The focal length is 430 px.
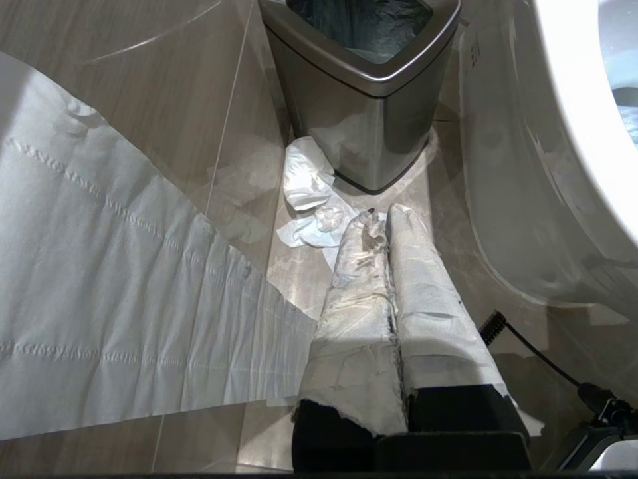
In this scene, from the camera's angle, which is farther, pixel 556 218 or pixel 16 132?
pixel 556 218

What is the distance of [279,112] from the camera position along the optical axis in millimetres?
733

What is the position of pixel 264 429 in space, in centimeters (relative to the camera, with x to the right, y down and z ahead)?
(-8.5, 30.0, 68.9)

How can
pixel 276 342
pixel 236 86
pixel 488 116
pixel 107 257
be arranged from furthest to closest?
pixel 488 116 → pixel 236 86 → pixel 276 342 → pixel 107 257

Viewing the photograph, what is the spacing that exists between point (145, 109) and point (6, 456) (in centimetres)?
24.1

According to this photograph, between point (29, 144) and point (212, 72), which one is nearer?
point (29, 144)

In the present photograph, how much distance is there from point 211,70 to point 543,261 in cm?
49.2

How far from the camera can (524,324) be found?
686 millimetres

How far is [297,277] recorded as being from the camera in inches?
29.54

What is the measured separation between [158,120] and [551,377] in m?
0.654

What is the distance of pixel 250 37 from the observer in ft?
1.860

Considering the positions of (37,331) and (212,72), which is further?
(212,72)

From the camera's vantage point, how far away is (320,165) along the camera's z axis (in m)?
0.766

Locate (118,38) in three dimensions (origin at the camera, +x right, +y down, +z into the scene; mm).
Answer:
(-134, -136, 302)

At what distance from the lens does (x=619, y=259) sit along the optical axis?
1.137ft

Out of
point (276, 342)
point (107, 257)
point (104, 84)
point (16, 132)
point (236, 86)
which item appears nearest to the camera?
point (16, 132)

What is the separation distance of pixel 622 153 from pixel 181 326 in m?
0.327

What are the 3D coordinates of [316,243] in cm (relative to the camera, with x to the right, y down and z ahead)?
(-0.1, 0.6, 75.8)

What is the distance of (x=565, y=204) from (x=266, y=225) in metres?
0.459

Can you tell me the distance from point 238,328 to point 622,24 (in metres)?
0.515

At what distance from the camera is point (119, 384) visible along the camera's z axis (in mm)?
169

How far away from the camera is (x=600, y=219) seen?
33.7 cm

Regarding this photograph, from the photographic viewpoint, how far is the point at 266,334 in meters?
0.368
